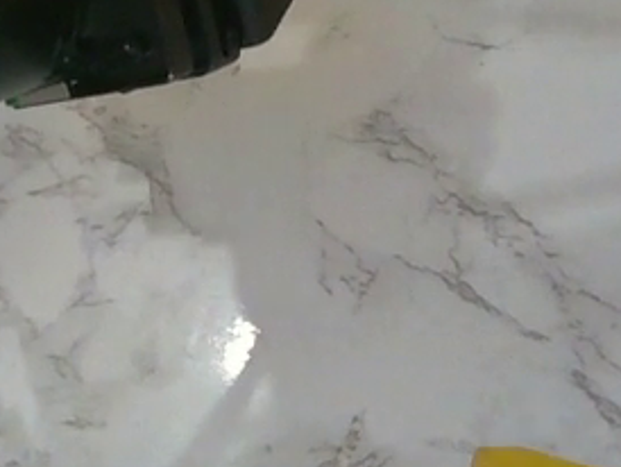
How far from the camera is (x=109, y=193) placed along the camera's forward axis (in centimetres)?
31.2

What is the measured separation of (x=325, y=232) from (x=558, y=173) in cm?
6.9

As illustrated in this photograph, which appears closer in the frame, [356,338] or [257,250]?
[356,338]

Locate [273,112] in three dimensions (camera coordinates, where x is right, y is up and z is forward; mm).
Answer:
(-13, 40, 295)

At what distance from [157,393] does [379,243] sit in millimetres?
83

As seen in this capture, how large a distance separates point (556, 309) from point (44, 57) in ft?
0.47

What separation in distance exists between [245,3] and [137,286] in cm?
10.6

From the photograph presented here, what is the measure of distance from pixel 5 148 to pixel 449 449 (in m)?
0.20

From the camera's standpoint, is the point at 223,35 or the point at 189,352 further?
the point at 189,352

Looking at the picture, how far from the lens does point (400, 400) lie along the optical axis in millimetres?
248

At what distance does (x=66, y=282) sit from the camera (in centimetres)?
30.7

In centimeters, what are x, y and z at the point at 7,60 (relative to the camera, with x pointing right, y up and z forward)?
(-7.0, 4.0, 19.8)

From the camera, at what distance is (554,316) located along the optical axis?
0.24 meters

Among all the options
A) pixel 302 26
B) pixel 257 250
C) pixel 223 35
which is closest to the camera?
pixel 223 35

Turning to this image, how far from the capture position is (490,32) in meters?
0.27

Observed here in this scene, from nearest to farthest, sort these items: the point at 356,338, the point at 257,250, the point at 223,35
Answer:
the point at 223,35
the point at 356,338
the point at 257,250

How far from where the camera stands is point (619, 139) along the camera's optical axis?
247 mm

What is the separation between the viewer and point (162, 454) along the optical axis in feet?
0.89

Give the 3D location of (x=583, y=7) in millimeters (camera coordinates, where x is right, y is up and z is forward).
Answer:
(79, 66, 263)

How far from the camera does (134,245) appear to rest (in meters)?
0.30

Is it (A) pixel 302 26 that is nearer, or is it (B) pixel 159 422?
(B) pixel 159 422

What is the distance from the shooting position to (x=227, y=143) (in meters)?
0.30

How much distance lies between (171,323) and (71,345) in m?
0.04
